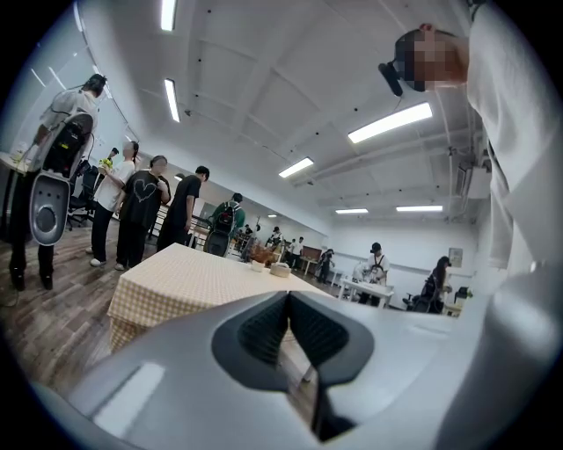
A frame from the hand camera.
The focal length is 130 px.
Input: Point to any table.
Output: [185, 278]
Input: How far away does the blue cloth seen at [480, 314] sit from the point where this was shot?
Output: This image doesn't seem to have a blue cloth in it.
